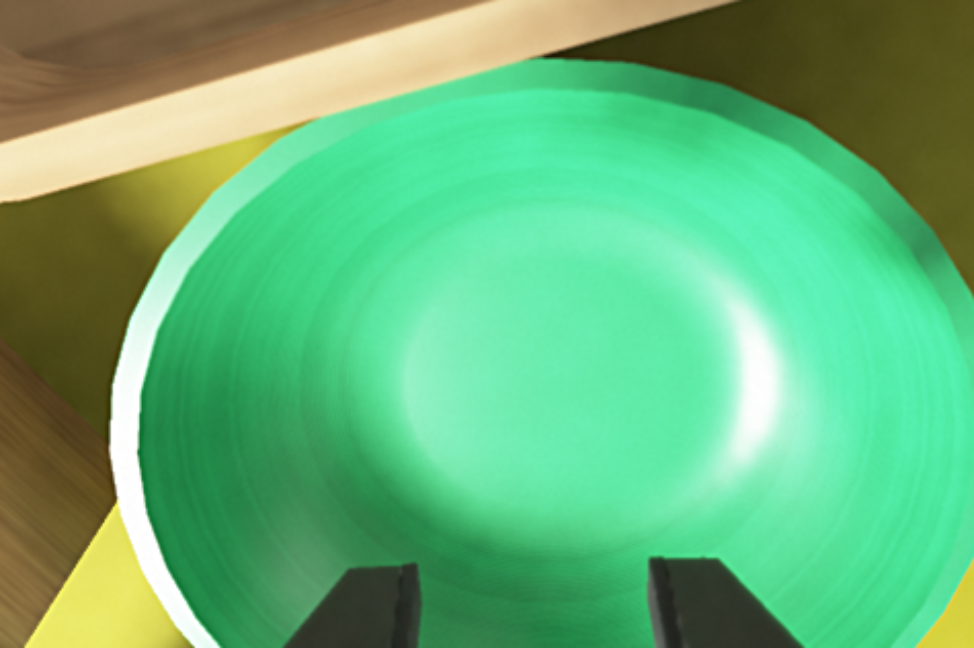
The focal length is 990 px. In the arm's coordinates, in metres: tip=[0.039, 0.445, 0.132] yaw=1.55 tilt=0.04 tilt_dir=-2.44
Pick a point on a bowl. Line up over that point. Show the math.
Bowl: pixel (556, 405)
Where the gripper would land: (535, 349)
Gap right in the image ~ 0.003 m
Gap up in the image ~ -0.009 m
Image right, in the arm's axes = (cos(yaw), sin(yaw)) = (cos(1.55), sin(1.55)) = (0.021, 1.000)
Image up, in the arm's axes = (-sin(yaw), cos(yaw)) = (-1.000, 0.021)
Move = gap right * image right + gap up * image up = 0.003 * (0.021, 1.000) + (-0.009) * (-1.000, 0.021) = (0.009, 0.003) m
New position = tip + move = (0.039, 0.445) + (0.009, 0.003) = (0.048, 0.448) m
Length of the move = sqrt(0.009**2 + 0.003**2) = 0.009 m
Already lined up (within 0.02 m)? 0.009 < 0.02, so yes
